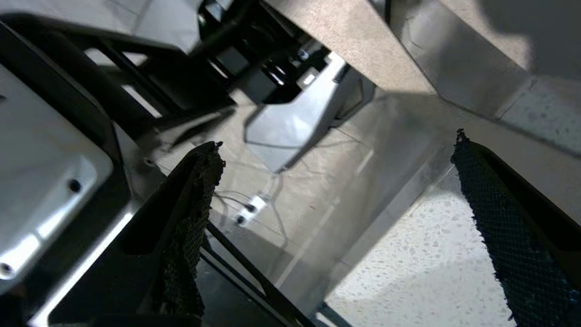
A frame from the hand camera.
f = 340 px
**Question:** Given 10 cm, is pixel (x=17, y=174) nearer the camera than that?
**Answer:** no

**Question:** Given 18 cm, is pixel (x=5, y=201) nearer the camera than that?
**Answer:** no

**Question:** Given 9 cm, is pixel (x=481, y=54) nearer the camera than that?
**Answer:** no

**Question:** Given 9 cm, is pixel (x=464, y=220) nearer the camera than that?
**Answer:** no

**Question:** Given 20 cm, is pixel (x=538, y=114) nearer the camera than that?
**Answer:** yes

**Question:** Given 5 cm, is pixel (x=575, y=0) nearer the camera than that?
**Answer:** no

